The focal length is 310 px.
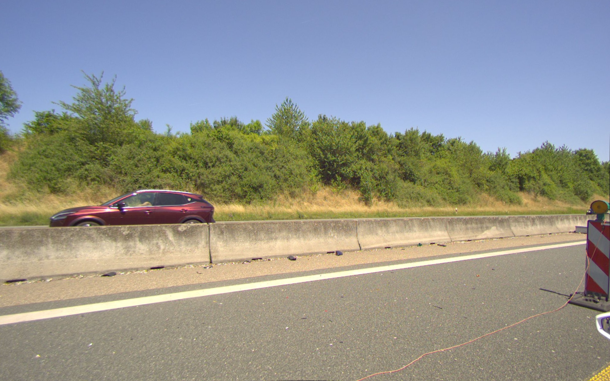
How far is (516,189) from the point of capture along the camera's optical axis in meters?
60.7

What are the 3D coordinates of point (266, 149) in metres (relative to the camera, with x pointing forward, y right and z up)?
(33.56, -4.42, 4.46)

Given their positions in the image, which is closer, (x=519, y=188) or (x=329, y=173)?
(x=329, y=173)

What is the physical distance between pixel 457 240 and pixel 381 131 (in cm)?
3596

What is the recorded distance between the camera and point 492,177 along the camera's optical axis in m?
54.4

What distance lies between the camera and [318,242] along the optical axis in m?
7.92

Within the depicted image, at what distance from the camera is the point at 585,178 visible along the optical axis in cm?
7399

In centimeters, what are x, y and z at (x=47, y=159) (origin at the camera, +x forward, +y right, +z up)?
(2299, -1908, 234)

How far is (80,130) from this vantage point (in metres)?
24.7

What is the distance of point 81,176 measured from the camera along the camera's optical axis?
78.3 feet

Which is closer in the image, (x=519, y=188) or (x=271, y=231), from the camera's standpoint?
(x=271, y=231)

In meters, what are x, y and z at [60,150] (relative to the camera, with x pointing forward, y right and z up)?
(23.61, -18.61, 3.07)

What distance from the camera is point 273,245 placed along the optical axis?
7252mm

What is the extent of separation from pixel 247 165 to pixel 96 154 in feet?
39.9

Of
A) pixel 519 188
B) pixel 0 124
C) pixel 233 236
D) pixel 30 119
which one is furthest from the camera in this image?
pixel 519 188

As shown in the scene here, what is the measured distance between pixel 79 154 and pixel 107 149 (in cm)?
210

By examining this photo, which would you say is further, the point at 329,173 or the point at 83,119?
the point at 329,173

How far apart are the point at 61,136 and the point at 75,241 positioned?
25.6 metres

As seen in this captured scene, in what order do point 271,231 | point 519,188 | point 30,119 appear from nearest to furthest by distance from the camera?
point 271,231
point 30,119
point 519,188

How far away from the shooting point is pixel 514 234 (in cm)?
1230

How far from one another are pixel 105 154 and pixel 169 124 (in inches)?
249

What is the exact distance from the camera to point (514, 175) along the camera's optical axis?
6041 centimetres

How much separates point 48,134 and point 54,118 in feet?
19.8
